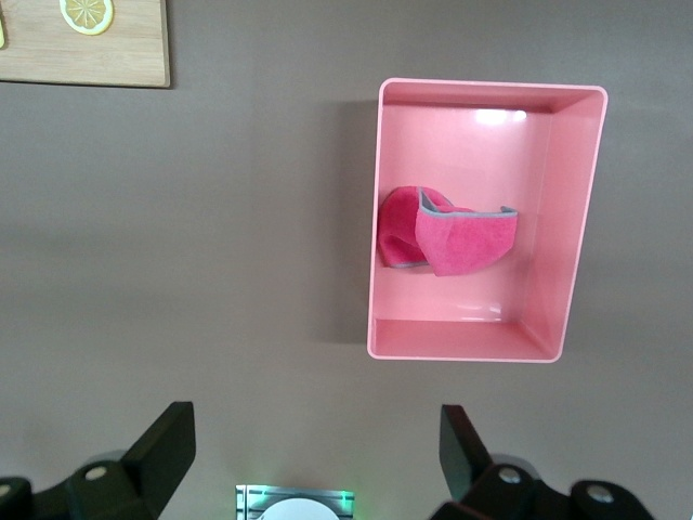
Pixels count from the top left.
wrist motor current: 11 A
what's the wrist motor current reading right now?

11 A

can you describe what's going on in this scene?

a pink bin with a bright pink, grey-edged cloth in it sits on a plain grey surface. part of a light wooden board with a lemon slice design is in the top left corner. dark gripper parts poke in along the bottom edge, with a shiny object with a white rounded top between them.

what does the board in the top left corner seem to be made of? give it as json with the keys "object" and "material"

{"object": "board", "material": "wood"}

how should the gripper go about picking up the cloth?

come down from above and pinch a raised fold of it, keeping clear of the container's walls.

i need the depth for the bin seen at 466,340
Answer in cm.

Close to 55.2 cm.

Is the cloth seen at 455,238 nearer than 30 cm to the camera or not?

nope

